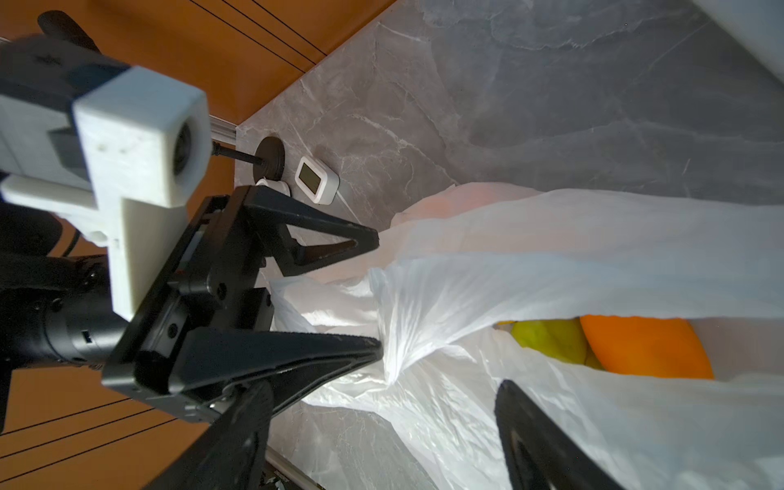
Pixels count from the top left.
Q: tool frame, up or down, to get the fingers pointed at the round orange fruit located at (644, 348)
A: Down
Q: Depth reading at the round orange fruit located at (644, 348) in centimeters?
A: 17.7 centimetres
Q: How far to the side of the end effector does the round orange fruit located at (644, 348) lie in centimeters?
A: Right 17.1 centimetres
